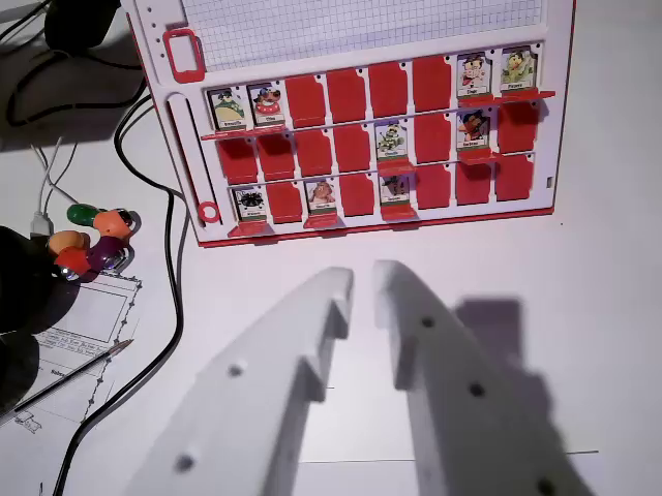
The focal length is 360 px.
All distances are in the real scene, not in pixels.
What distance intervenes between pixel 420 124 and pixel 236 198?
0.162m

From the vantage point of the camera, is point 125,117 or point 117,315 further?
point 125,117

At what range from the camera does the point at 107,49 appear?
0.448 m

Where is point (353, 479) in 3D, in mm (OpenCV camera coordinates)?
(14, 170, 249)

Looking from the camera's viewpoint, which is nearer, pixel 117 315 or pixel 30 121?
pixel 117 315

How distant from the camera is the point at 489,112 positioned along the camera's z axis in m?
0.270

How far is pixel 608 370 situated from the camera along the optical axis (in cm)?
25.6

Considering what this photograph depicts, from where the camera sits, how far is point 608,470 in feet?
0.771

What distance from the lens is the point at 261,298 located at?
0.306 m

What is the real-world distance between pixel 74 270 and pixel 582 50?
522 mm

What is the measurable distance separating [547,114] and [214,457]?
1.008 ft

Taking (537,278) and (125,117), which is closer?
(537,278)

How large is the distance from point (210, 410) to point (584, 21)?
48.7cm

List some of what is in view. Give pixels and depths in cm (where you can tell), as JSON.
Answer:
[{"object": "pencil", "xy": [72, 374], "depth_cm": 30.3}, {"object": "red-and-white board game", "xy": [361, 124], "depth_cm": 27.7}, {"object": "plain white table", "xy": [610, 258], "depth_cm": 28.3}, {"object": "thin white wire", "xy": [47, 178]}]

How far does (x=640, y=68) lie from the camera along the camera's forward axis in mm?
342

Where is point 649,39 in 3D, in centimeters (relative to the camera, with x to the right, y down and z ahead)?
(31.8, -19.7, 35.2)

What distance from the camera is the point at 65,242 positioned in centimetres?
33.0

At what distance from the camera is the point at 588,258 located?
285 millimetres
